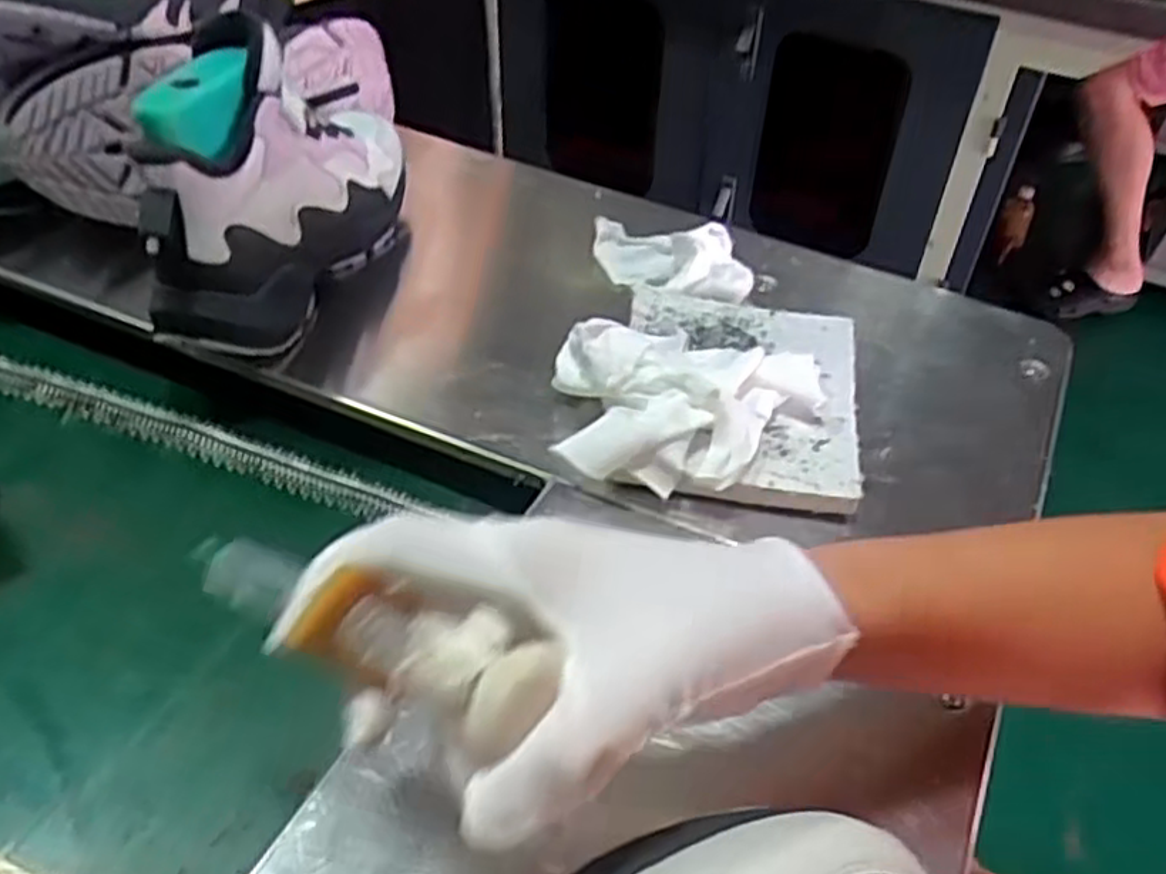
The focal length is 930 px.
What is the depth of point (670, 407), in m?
0.463
